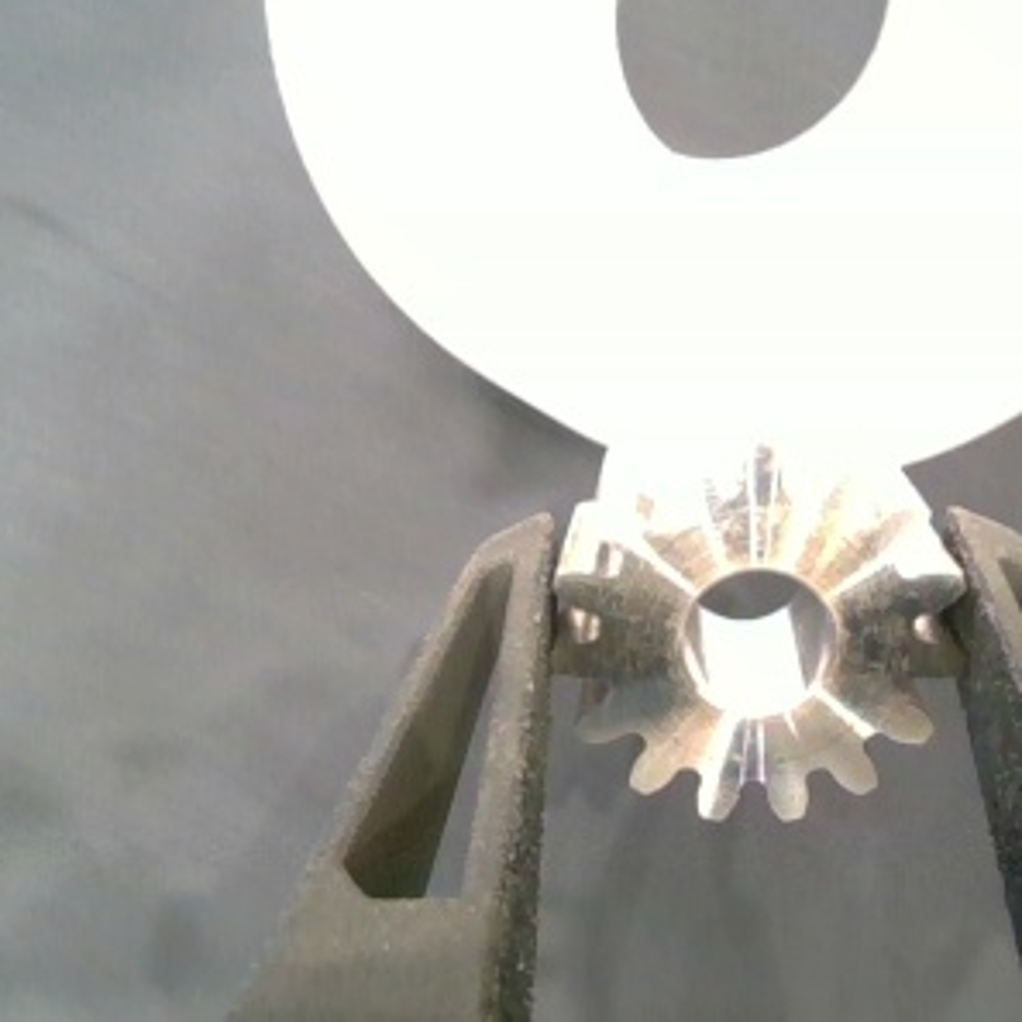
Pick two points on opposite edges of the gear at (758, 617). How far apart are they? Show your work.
Real size ≈ 3.4 cm
Endpoints: (758, 449), (758, 782)
Size in pixels = 782 − 449 = 333 px
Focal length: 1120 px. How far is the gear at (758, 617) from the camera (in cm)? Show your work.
Distance from the camera = focal length × real size / size in pixels = 1120 × 3.4 / 333 = 11.4 cm
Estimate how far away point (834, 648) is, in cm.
11.1
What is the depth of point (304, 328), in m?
0.184
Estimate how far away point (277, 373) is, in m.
0.186
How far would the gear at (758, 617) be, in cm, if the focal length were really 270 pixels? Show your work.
Distance from the camera = focal length × real size / size in pixels = 270 × 3.4 / 333 = 2.8 cm
